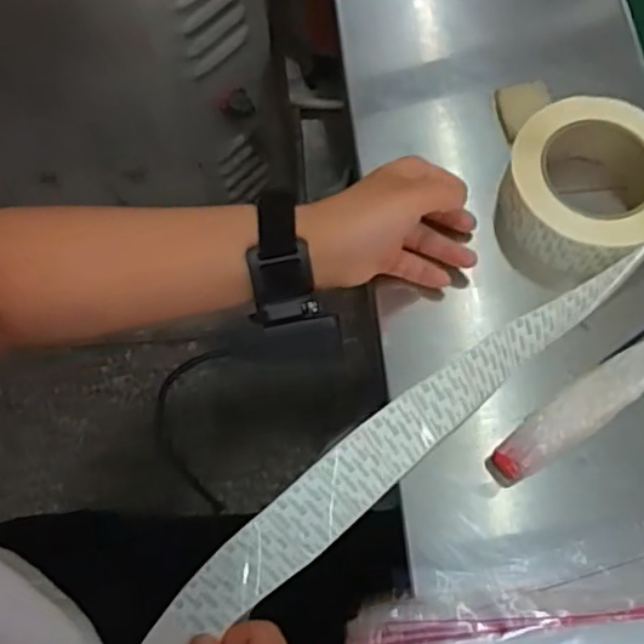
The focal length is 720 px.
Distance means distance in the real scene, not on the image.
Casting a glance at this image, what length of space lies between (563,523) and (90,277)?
31.5 cm

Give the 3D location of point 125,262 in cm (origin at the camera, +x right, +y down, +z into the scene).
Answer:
(-10.5, -3.2, 39.4)

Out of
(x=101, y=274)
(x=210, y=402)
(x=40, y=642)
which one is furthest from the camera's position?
(x=210, y=402)

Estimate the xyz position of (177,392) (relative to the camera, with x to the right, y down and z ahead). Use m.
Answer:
(-0.238, 0.117, 1.195)

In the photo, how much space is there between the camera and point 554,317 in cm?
46.0

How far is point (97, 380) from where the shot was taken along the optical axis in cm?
121.2

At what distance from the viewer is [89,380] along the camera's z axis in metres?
1.212

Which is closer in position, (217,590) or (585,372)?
(217,590)

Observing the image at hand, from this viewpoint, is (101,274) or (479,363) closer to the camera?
(101,274)

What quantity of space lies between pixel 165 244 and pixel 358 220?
11.0cm

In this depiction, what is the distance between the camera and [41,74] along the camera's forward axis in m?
0.765

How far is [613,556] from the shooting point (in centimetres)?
42.0

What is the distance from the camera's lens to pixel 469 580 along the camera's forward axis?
416 millimetres

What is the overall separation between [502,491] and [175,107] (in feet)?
1.924

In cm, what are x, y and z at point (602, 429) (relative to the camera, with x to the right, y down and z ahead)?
(18.4, 7.1, 45.7)

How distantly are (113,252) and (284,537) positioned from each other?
18.0cm

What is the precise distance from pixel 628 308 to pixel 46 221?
37.8 centimetres

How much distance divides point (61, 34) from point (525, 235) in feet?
1.648

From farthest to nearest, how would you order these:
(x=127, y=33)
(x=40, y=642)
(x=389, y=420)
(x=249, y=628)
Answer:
(x=127, y=33) → (x=389, y=420) → (x=249, y=628) → (x=40, y=642)

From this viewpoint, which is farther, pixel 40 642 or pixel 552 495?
pixel 552 495

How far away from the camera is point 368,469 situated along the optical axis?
0.422 metres

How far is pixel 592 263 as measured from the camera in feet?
1.589

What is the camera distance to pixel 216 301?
0.435 metres
